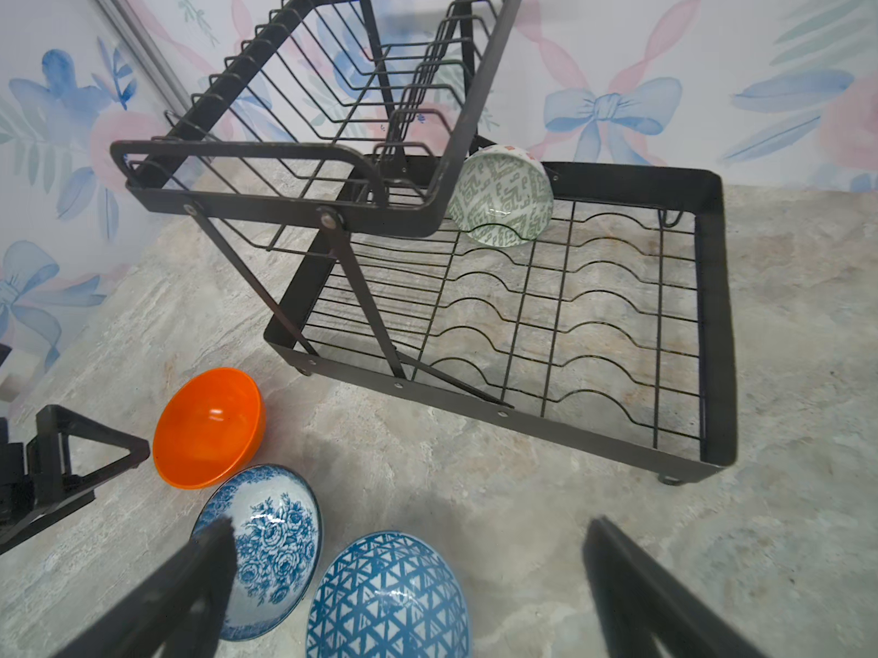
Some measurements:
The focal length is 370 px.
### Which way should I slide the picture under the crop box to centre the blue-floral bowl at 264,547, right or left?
right

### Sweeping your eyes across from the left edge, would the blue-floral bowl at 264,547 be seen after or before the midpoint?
before

